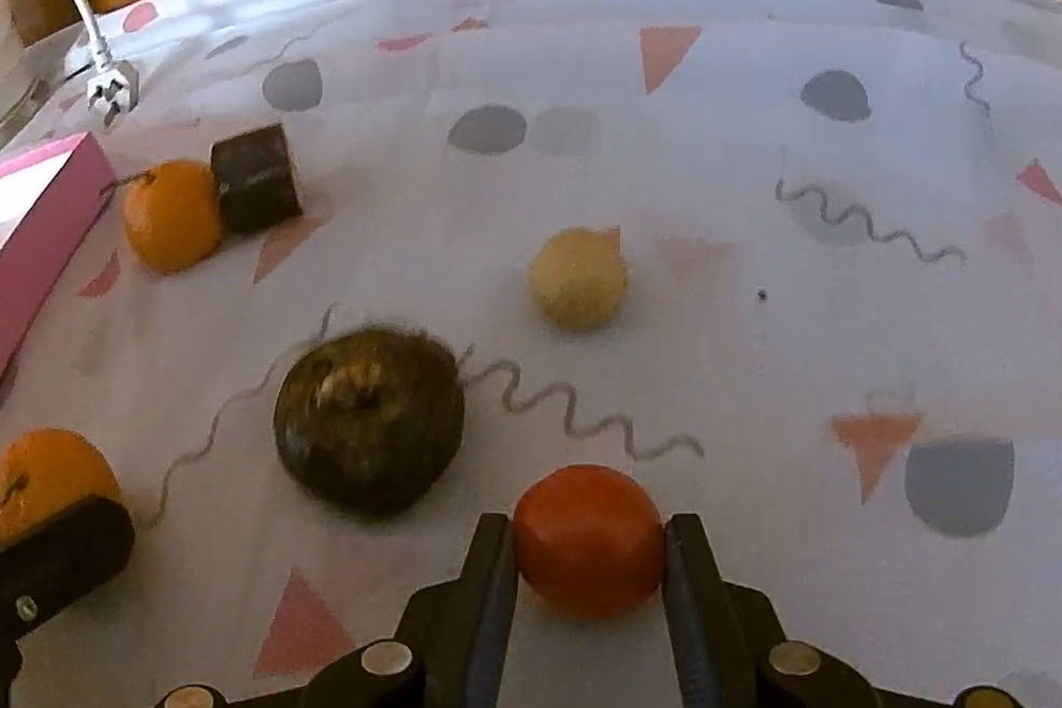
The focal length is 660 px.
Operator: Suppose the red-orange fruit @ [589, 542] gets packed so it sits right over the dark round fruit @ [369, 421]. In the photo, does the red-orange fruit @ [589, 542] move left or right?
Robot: left
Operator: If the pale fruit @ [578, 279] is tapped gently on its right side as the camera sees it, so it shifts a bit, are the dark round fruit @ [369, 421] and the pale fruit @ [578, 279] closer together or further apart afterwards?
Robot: closer together
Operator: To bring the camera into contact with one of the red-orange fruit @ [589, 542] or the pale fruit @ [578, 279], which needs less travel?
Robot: the red-orange fruit
